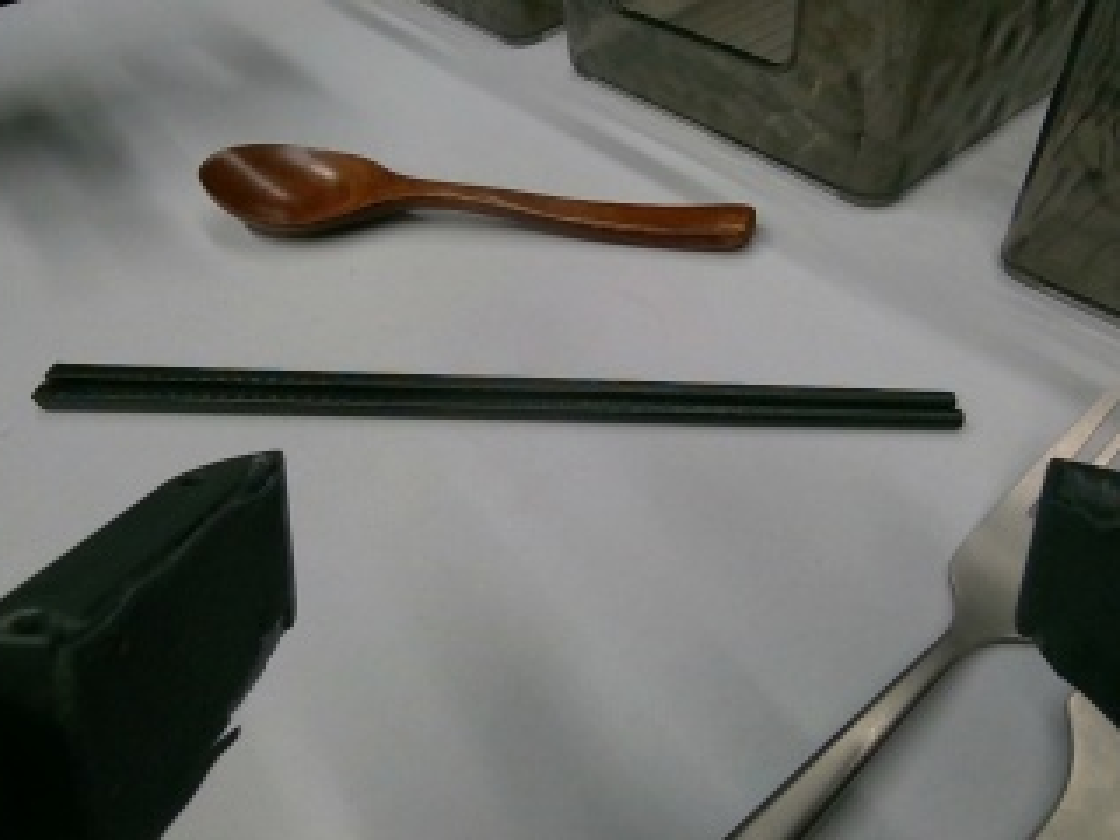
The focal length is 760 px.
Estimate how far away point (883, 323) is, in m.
0.190
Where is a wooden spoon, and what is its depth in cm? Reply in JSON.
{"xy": [302, 190], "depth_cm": 24.1}
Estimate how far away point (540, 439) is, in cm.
18.1
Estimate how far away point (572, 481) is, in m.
0.171
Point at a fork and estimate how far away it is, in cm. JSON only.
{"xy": [988, 568], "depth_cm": 14.4}
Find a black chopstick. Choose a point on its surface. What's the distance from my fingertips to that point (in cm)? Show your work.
Where the fingertips would meet: at (636, 464), depth ≈ 11.2 cm
Black chopstick: at (85, 386), depth ≈ 21.3 cm
Forward = object depth - fingertip depth = 21.3 - 11.2 = 10.1 cm
Right of the fingertips ≈ -14.7 cm
Down from the fingertips ≈ -1.6 cm
Straight-line distance = √(forward² + right² + down²) = √(10.1² + (-14.7)² + (-1.6)²) = 17.9 cm
